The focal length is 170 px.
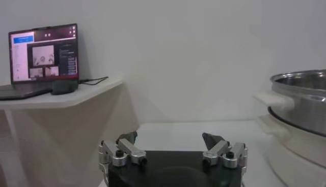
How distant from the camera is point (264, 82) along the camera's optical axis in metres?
0.65

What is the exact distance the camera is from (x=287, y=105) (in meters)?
0.30

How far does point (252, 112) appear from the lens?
68.5 centimetres

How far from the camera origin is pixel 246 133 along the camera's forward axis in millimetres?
584

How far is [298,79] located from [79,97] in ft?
1.91

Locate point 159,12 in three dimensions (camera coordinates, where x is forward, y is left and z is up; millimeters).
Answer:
(663, 19, 327)

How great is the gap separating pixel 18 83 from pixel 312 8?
1.22 m

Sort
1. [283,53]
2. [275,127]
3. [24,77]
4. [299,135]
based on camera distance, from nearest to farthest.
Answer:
[299,135]
[275,127]
[283,53]
[24,77]

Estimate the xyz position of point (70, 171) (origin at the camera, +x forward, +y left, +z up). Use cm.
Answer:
(91.3, 51.3, -42.8)

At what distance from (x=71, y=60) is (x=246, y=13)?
0.73 m

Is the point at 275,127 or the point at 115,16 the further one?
the point at 115,16

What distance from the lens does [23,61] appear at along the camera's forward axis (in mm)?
764

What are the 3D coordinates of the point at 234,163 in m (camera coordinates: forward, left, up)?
(0.147, -0.062, -0.061)

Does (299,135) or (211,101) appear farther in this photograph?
(211,101)

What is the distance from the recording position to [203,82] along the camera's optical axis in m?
0.69

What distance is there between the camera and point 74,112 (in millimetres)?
826

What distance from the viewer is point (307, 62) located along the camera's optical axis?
609 millimetres

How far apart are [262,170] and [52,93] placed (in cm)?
62.2

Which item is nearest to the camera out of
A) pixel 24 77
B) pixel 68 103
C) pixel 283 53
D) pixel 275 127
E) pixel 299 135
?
pixel 299 135

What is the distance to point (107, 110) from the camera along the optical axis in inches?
31.37

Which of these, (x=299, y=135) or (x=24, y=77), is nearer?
(x=299, y=135)

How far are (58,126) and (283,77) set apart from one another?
0.98 metres

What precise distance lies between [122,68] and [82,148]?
1.582 feet
